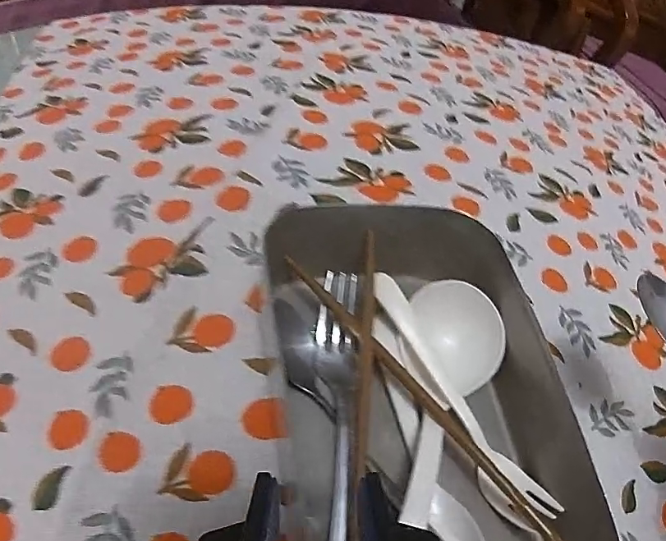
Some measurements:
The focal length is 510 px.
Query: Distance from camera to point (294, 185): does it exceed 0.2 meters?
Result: yes
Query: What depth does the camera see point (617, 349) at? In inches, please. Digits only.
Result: 11.7
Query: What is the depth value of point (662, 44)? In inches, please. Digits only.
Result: 50.9
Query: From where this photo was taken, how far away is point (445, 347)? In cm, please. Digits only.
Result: 24.7
